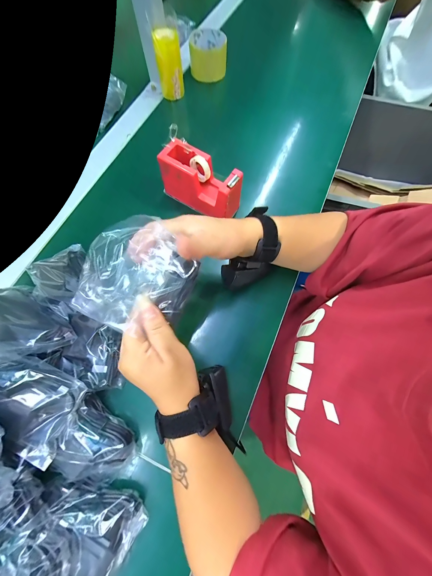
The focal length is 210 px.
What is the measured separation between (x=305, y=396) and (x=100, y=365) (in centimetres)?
25.3

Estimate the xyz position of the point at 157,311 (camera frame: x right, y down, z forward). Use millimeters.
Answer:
(-56, 22, 205)

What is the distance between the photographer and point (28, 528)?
202mm

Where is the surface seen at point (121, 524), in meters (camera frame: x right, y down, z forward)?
(-0.103, 0.257, 0.234)

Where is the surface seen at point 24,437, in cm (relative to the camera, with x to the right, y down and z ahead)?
(-20.6, 16.1, 23.0)

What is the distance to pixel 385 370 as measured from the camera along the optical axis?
17.4 centimetres

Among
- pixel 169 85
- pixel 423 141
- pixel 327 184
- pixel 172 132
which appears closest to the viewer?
pixel 172 132

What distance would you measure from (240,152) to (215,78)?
45.39 inches

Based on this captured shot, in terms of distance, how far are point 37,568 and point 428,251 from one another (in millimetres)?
432

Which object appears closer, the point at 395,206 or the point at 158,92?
the point at 395,206

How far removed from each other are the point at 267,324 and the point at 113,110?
0.559 metres

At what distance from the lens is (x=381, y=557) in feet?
0.436

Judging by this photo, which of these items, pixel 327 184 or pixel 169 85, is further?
pixel 169 85

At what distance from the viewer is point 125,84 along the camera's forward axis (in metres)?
0.467

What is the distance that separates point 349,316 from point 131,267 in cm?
22.1

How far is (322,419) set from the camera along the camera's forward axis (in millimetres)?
210

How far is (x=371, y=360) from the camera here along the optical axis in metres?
0.188

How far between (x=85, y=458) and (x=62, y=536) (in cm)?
6.3

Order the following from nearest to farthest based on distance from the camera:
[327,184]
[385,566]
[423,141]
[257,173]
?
[385,566]
[327,184]
[423,141]
[257,173]

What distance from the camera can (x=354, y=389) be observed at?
195mm

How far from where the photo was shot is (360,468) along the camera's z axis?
0.159 metres

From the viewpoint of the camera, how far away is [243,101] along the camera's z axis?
1233mm

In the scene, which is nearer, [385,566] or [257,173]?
[385,566]
